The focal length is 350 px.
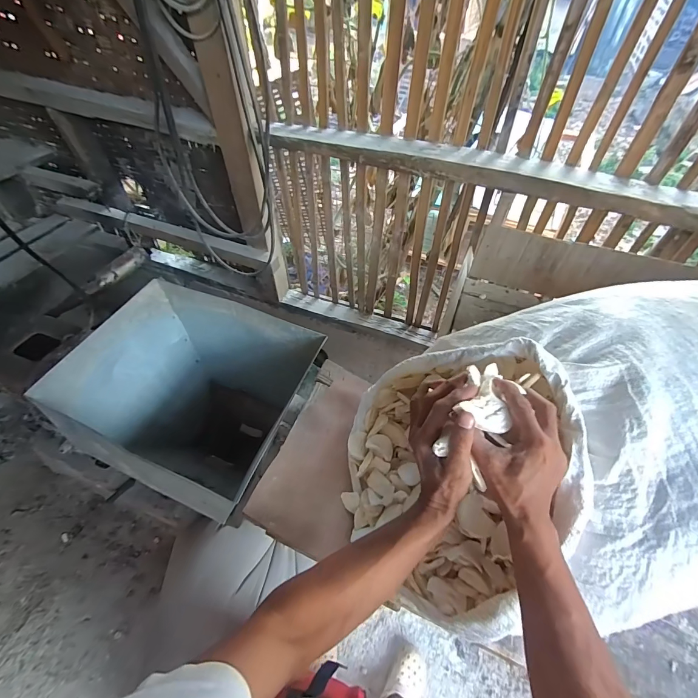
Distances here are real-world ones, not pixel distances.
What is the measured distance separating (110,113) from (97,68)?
119 millimetres

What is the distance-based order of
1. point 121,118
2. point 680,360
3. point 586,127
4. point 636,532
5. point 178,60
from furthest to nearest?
point 121,118
point 178,60
point 586,127
point 680,360
point 636,532

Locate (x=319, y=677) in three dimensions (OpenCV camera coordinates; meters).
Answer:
(-0.047, 0.519, 0.561)

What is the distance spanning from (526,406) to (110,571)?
63.62 inches

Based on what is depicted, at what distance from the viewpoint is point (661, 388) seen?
42.5 cm

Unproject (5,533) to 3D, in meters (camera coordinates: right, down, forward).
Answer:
(-1.381, 0.742, 1.424)

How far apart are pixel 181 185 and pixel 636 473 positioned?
1234 millimetres

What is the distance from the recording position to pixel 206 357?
0.587 meters

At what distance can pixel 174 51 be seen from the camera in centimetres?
86.0

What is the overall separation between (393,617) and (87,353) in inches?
50.58

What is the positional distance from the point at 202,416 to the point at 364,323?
0.850 meters

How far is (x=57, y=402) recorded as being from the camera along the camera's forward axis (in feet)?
1.413

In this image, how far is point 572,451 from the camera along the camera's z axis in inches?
15.94

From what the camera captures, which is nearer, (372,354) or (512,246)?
(512,246)

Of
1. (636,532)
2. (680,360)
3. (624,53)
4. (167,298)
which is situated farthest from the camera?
(624,53)

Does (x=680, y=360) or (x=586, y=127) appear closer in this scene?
(x=680, y=360)

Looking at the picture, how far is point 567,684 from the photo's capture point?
0.965 feet

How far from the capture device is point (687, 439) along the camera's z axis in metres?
0.405

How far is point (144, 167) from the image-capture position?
1291 mm

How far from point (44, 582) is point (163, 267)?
1279 millimetres

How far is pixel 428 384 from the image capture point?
0.458 metres

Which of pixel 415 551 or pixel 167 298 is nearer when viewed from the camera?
pixel 415 551

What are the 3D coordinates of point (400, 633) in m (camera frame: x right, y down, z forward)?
(0.172, 0.953, 1.187)
